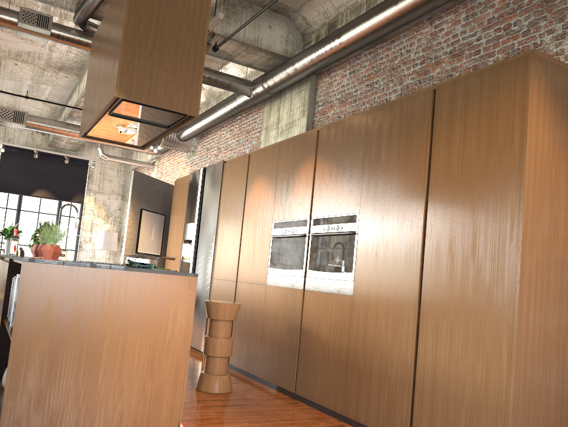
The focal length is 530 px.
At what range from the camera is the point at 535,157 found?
3.67 meters

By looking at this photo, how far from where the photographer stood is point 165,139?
12079 mm

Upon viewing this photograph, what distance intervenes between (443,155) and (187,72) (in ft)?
7.09

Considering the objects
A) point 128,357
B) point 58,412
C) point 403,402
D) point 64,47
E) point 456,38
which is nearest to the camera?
point 58,412

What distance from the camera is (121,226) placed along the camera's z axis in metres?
17.4

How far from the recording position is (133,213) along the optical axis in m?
10.4

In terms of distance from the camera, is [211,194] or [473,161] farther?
[211,194]

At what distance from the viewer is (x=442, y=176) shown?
426 cm

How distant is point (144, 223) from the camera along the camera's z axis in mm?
10767

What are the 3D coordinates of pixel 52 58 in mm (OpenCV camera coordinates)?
(-4679, -3120, 10865)

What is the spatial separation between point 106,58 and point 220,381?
11.2 ft

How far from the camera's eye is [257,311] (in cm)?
665

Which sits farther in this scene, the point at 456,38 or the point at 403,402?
the point at 456,38

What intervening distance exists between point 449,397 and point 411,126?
2.27 meters

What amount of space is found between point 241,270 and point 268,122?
9.61ft

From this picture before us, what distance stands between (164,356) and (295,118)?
5038 millimetres

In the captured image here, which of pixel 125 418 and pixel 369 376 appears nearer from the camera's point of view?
pixel 125 418

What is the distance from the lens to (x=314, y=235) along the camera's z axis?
577 cm

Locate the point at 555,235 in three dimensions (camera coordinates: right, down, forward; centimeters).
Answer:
(192, 16, 374)

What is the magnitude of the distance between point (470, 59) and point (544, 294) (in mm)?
2757

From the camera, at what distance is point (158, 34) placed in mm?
4172

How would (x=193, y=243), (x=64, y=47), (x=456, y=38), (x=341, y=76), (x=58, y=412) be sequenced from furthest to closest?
(x=64, y=47), (x=193, y=243), (x=341, y=76), (x=456, y=38), (x=58, y=412)

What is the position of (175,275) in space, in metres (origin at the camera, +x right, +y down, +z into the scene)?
(-0.83, 0.48, 4.05)
